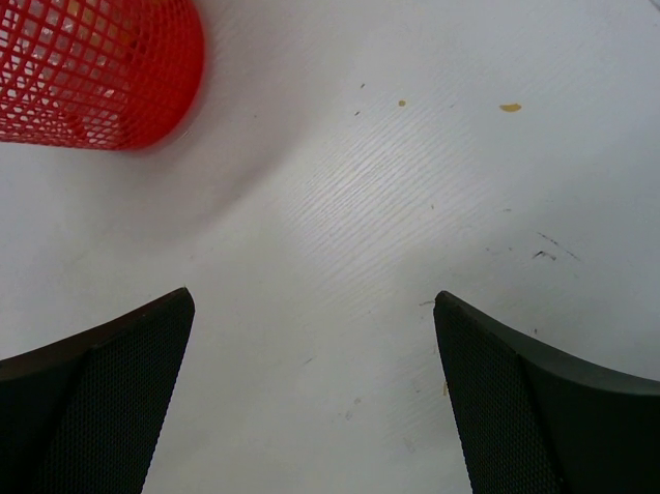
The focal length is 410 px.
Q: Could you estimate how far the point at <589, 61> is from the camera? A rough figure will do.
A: 27 centimetres
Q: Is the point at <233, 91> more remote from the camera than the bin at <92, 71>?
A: yes
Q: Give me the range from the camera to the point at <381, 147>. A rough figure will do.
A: 32 centimetres
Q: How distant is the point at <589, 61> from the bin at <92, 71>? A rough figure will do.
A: 34 centimetres
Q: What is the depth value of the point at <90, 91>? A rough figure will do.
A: 29 centimetres
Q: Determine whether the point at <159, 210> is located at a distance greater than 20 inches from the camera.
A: no
